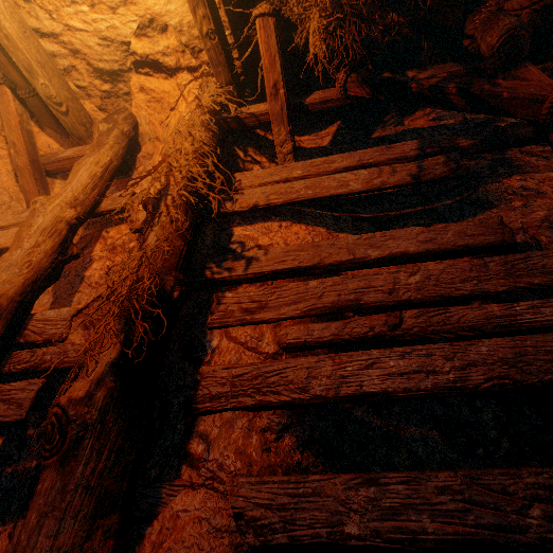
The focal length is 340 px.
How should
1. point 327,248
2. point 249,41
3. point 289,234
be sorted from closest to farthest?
1. point 327,248
2. point 289,234
3. point 249,41

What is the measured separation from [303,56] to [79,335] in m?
3.18

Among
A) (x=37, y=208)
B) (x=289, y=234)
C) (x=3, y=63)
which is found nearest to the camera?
(x=289, y=234)

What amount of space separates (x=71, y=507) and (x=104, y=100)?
3846mm

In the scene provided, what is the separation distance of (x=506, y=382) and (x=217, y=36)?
10.6 feet

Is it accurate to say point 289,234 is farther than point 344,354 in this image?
Yes

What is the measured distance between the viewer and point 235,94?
3.02 m

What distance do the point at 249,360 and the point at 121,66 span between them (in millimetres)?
3405

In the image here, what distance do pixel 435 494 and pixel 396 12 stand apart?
3.33m

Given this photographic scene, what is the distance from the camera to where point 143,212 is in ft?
9.70

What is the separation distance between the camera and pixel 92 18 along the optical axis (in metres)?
3.11

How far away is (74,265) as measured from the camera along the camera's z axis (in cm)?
303

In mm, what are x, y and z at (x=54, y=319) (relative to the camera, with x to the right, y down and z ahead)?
(-1472, 279, 2363)

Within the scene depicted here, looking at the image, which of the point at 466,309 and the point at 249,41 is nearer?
the point at 466,309

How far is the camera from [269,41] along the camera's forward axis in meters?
2.80

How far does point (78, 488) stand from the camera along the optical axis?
52.7 inches

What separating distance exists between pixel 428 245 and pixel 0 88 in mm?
4172

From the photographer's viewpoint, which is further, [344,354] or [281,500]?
[344,354]

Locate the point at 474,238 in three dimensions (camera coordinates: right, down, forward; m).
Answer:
(1.16, -0.22, 1.92)

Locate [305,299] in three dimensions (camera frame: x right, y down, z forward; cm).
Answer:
(18, 13, 199)

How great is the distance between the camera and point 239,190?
2852 millimetres

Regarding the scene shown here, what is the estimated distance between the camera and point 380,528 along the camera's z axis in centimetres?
126

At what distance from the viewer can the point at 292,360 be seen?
5.83 ft
